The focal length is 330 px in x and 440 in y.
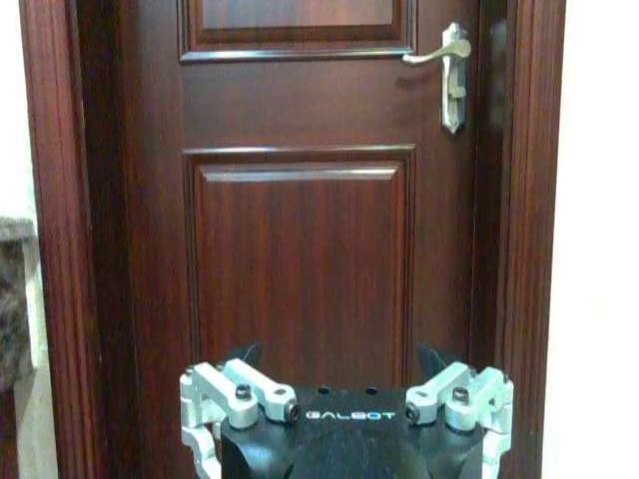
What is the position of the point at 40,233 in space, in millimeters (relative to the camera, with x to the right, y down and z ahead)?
(-458, -14, 515)

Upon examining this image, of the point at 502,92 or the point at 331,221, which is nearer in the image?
the point at 502,92

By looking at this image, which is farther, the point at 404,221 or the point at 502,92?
the point at 404,221

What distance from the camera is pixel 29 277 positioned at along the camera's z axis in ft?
1.726

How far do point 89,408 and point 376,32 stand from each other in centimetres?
71.1

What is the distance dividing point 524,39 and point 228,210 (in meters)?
0.546

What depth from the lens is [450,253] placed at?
631 millimetres

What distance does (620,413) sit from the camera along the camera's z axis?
53.9 centimetres

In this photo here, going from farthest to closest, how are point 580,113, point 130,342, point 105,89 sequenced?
point 130,342 > point 105,89 > point 580,113

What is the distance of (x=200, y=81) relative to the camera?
0.611 m

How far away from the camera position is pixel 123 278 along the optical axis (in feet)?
2.009

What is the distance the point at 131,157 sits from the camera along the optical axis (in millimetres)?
620

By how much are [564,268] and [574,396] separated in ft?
0.539

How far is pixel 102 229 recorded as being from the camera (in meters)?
0.559

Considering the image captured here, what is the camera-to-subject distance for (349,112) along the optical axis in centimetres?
61.4

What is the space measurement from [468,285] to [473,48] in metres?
0.335

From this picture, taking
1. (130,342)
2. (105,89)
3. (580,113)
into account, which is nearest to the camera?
(580,113)

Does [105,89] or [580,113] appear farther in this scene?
[105,89]

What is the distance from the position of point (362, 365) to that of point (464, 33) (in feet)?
1.686

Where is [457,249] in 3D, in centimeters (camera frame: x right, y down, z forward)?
(25.9, 0.8, 63.0)

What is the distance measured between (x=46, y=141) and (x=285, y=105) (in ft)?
1.274

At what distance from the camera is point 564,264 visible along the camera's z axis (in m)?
0.527

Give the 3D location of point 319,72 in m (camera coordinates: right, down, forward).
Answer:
(-0.009, -0.244, 0.609)
